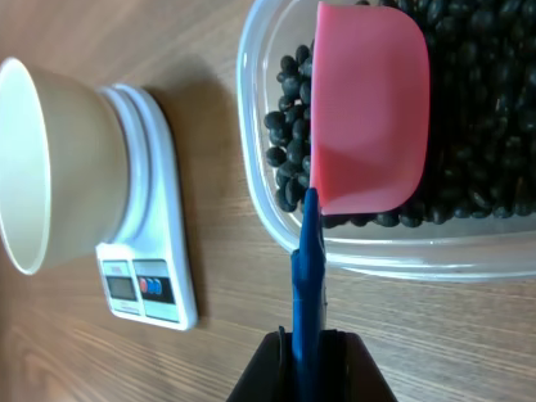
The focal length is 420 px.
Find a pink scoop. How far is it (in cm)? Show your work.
Pixel: (369, 72)
Edge pixels: (370, 7), (370, 212)
Apparent size = 212 - 7 = 205 px
Real size ≈ 6.6 cm
Depth = focal length × real size / apparent size = 420 × 6.6 / 205 = 13.5 cm
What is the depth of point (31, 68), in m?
0.292
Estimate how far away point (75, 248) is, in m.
0.314
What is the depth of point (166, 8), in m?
0.351
